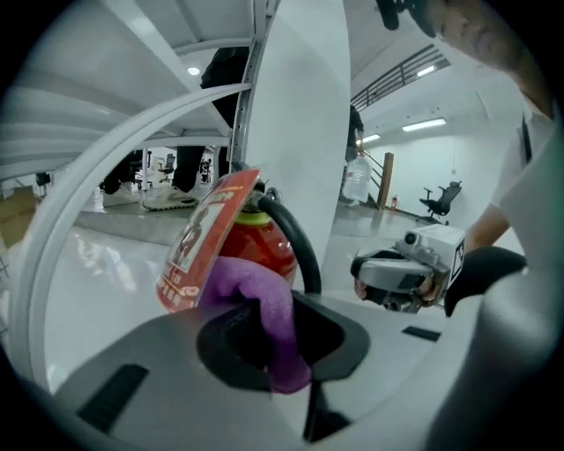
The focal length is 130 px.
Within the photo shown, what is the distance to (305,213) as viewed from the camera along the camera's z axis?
294 mm

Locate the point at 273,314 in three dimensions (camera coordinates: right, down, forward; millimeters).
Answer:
(-5, 58, 76)

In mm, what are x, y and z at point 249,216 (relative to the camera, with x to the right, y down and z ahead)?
(-29, -8, 122)

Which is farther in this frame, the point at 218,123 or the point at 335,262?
the point at 335,262

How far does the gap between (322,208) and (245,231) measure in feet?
0.724

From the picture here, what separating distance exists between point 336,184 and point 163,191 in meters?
0.745

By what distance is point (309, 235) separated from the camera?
31.3 cm

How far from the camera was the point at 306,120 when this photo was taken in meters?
0.230

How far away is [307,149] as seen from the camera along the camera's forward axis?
251 mm

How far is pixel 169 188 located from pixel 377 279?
2.672ft

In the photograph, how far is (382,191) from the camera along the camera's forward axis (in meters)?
2.501

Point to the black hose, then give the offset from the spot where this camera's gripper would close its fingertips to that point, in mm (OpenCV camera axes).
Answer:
[296,238], offset (3, -43, -13)

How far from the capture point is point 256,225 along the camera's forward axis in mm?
122

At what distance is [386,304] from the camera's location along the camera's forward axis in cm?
16.3

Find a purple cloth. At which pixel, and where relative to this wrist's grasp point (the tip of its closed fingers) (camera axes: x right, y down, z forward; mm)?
[255, 295], offset (-25, -8, -32)

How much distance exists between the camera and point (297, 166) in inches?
10.23

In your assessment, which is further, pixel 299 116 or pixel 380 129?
pixel 380 129

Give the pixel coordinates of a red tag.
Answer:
(204,238)

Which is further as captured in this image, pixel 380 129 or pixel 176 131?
pixel 380 129

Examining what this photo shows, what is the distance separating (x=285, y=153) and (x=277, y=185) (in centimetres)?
6.7
